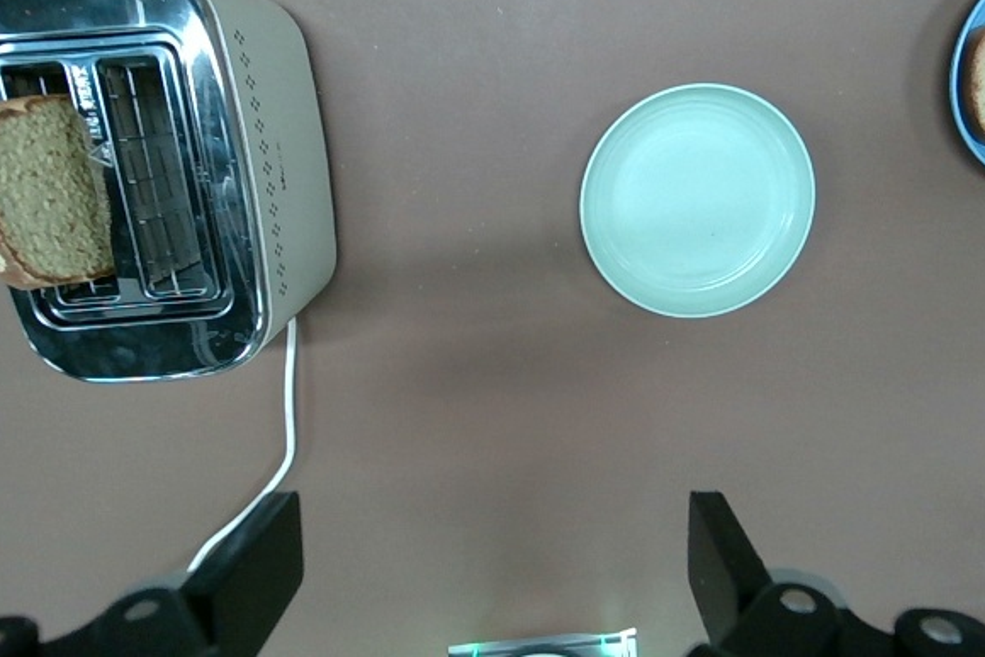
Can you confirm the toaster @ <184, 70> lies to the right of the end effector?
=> no
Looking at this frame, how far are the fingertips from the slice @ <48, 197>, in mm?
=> 346
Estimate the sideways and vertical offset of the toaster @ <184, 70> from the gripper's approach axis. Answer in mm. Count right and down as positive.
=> [-187, -148]
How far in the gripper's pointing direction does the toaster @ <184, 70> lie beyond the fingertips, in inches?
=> 8.4
